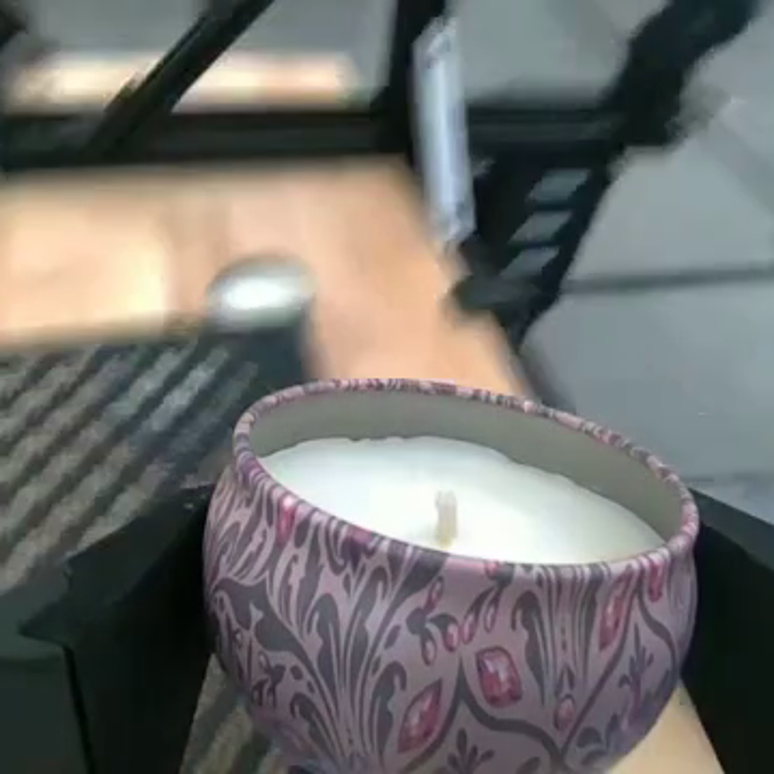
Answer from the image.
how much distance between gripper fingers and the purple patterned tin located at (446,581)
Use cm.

The separation between the fingertips and the purple patterned tin located at (446,581) measures 4.1 cm.

